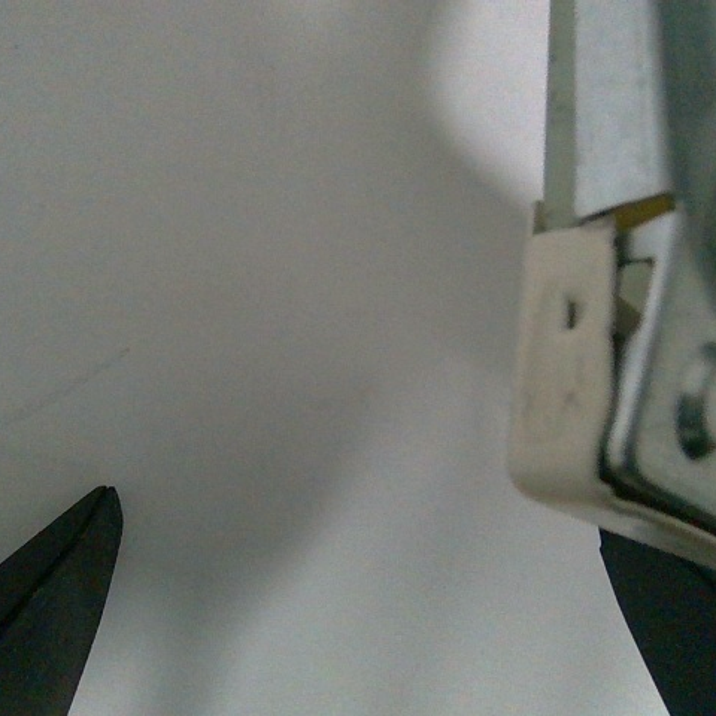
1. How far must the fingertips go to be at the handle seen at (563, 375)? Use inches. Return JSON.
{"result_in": 2.1}
